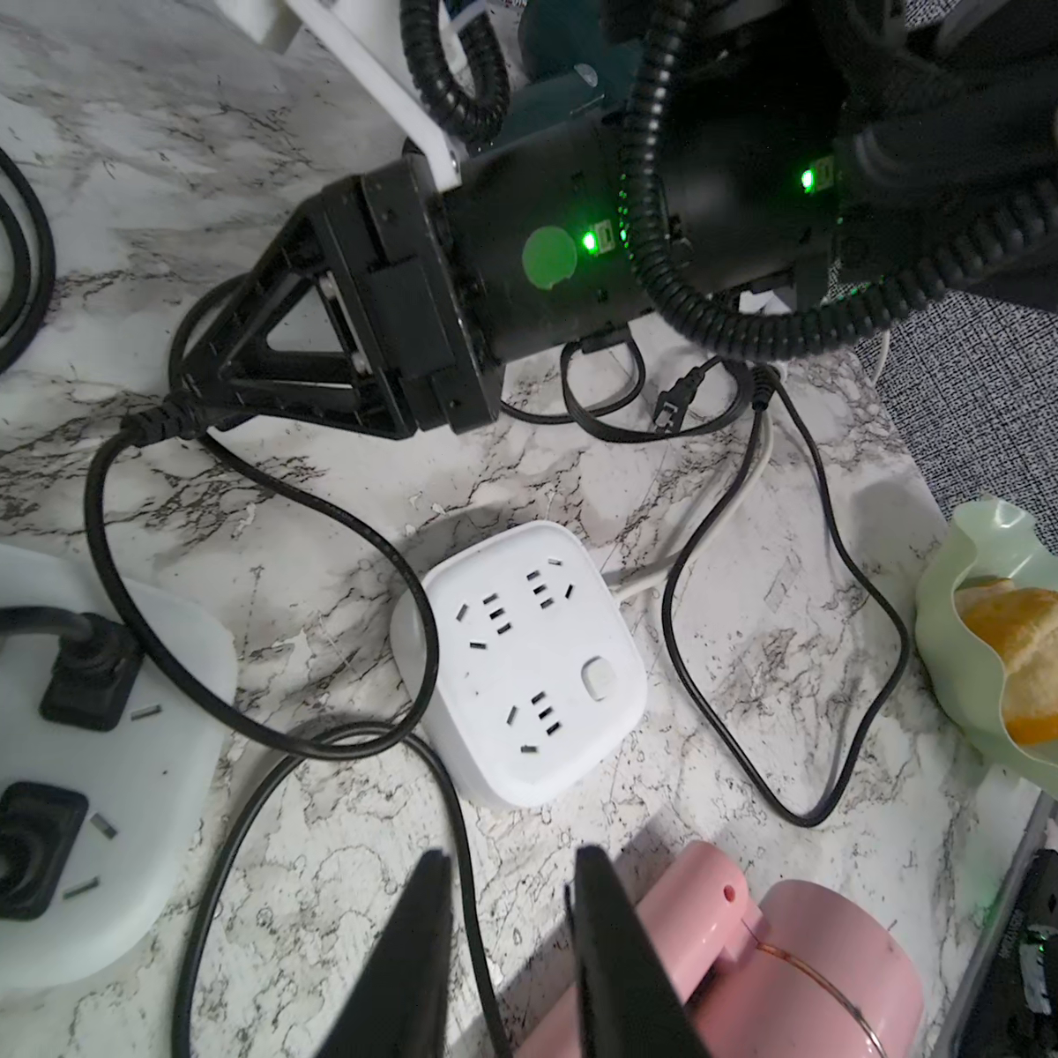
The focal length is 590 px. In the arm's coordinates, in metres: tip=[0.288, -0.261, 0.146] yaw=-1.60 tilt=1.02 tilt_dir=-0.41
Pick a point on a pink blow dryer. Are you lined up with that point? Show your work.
Pink blow dryer: pixel (811, 989)
Going straight down, the gripper lands at: (503, 874)
Offset right in the picture: about 0.180 m
Offset up in the picture: about -0.044 m
Picture right, in the arm's axes = (cos(yaw), sin(yaw)) = (cos(-1.60), sin(-1.60)) = (-0.029, -1.000)
Picture up, in the arm's axes = (-sin(yaw), cos(yaw)) = (1.000, -0.029)
Move = offset right * picture right + offset up * picture up = 0.180 * (-0.029, -1.000) + (-0.044) * (1.000, -0.029) = (-0.049, -0.179) m
Target = tip + move = (0.288, -0.261) + (-0.049, -0.179) = (0.239, -0.440) m
Distance to move = sqrt((-0.049)^2 + (-0.179)^2) = 0.186 m
Lined up (within 0.02 m)? 0.186 >= 0.02, so no
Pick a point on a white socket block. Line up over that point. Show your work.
White socket block: pixel (540, 696)
Going straight down, the gripper lands at: (503, 874)
Offset right in the picture: about 0.078 m
Offset up in the picture: about 0.052 m
Picture right, in the arm's axes = (cos(yaw), sin(yaw)) = (cos(-1.60), sin(-1.60)) = (-0.029, -1.000)
Picture up, in the arm's axes = (-sin(yaw), cos(yaw)) = (1.000, -0.029)
Move = offset right * picture right + offset up * picture up = 0.078 * (-0.029, -1.000) + 0.052 * (1.000, -0.029) = (0.050, -0.080) m
Target = tip + move = (0.288, -0.261) + (0.050, -0.080) = (0.338, -0.341) m
Distance to move = sqrt(0.050^2 + (-0.080)^2) = 0.094 m
Lined up already (within 0.02 m)? 0.094 >= 0.02, so no
